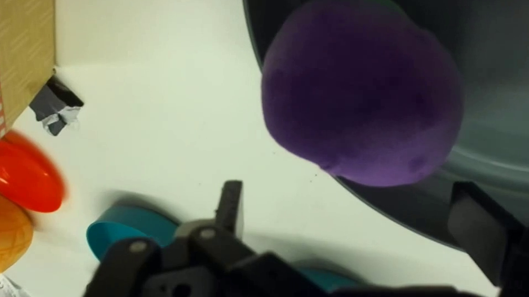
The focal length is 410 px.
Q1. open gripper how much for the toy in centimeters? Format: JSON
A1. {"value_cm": 8}

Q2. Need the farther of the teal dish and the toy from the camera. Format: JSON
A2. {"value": "teal dish"}

